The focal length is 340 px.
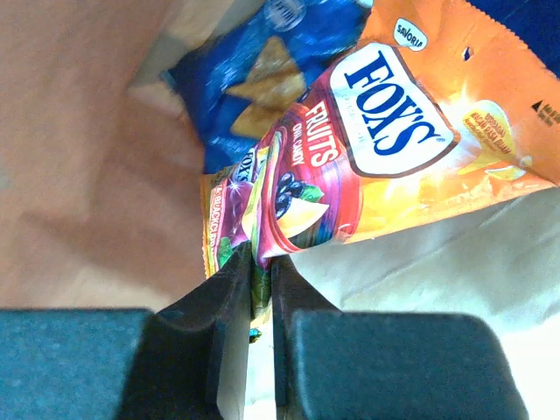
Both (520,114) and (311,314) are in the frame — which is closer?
(311,314)

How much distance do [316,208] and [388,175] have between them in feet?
0.08

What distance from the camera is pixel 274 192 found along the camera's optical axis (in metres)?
0.12

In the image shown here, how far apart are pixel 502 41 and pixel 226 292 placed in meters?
0.10

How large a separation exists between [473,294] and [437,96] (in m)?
0.10

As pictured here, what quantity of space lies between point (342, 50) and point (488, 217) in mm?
163

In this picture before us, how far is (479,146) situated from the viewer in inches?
3.62

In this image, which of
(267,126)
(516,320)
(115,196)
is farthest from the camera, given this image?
(267,126)

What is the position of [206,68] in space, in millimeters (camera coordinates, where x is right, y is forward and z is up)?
(-58, 277, 114)

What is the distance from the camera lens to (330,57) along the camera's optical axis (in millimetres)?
259

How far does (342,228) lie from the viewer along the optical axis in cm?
10.5

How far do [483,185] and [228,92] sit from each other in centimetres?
22.5

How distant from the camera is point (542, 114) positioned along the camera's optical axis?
0.08 m

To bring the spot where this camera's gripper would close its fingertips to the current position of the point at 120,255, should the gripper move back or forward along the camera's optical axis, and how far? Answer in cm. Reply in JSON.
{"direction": "forward", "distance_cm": 6.5}

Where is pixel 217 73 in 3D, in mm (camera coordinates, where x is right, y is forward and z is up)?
(-48, 273, 108)

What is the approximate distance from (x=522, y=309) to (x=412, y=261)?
0.195 ft

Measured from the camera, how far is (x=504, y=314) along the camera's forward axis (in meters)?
0.15

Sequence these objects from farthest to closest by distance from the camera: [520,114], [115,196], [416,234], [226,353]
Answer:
[115,196] > [416,234] > [520,114] > [226,353]

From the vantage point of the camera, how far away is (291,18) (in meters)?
0.26

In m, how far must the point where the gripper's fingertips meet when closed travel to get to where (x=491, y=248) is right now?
0.11

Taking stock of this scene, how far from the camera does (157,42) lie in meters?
0.29

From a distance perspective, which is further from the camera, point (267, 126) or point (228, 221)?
point (267, 126)

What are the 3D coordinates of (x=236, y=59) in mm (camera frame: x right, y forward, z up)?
(-32, 269, 117)

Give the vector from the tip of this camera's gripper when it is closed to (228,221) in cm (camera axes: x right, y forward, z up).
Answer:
(-1.6, 0.8, 1.3)

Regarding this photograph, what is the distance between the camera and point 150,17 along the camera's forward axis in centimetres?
26.5

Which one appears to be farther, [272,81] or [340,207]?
[272,81]

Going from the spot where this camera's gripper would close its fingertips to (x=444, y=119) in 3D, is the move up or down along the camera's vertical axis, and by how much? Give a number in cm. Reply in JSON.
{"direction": "up", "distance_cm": 4.5}
